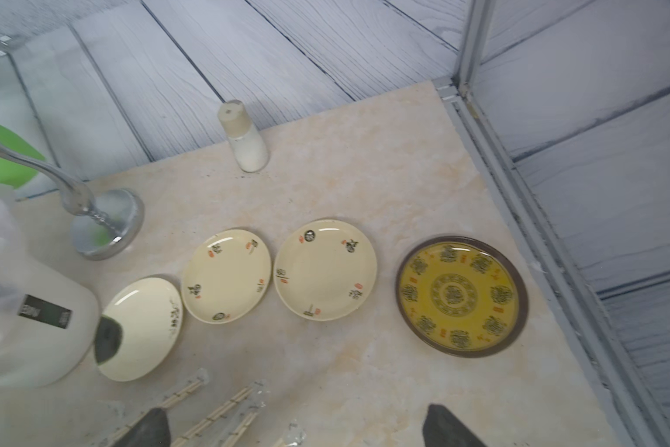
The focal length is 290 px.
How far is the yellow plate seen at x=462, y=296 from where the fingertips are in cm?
~34.0 centimeters

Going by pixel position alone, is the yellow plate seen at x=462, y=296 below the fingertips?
no

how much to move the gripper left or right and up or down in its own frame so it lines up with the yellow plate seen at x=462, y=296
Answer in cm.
20.2 centimeters right, 13.0 centimeters down

